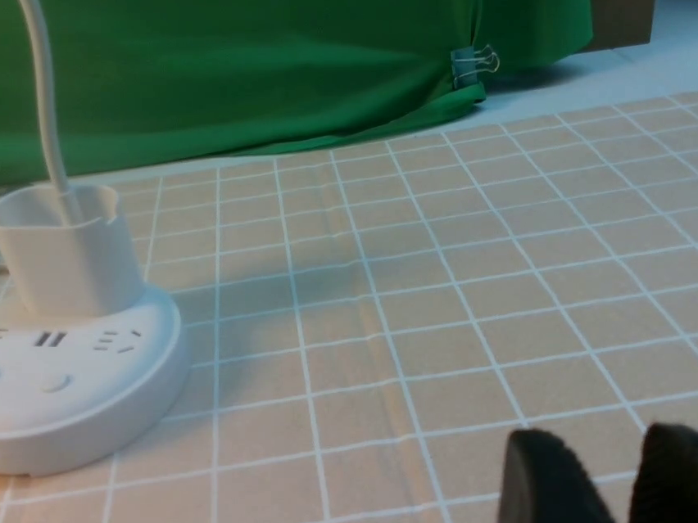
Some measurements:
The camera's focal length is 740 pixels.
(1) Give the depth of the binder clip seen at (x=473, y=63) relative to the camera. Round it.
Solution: 63 centimetres
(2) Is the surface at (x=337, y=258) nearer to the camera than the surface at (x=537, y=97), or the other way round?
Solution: the surface at (x=337, y=258)
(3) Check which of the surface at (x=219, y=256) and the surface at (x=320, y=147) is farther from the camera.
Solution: the surface at (x=320, y=147)
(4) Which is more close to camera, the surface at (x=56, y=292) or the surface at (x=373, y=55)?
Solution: the surface at (x=56, y=292)
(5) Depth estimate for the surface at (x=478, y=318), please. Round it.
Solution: 42 centimetres
